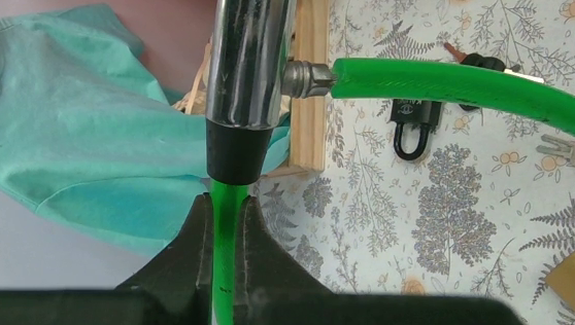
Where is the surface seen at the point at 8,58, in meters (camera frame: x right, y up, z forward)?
(-0.361, 0.135, 0.528)

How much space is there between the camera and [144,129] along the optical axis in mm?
526

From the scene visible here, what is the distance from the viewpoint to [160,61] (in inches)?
31.08

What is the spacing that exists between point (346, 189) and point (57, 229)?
0.424 metres

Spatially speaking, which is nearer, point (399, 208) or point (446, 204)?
point (446, 204)

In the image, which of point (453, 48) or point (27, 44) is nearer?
point (453, 48)

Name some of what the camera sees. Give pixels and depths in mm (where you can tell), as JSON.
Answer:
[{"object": "green cable", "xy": [467, 87]}, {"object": "chrome cylinder", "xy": [250, 52], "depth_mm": 116}]

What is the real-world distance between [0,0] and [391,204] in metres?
0.665

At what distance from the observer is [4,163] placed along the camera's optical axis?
38.7 centimetres

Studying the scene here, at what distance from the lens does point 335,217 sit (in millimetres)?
595

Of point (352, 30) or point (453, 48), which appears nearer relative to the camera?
point (453, 48)

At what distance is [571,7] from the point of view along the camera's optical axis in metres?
0.401

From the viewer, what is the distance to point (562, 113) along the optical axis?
0.150 meters

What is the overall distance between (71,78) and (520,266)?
55.4cm

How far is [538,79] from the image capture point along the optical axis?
0.414 meters

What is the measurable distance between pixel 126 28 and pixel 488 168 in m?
0.632

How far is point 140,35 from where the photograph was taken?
2.559ft

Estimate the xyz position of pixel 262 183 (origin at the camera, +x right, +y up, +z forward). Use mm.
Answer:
(-45, -35, 750)
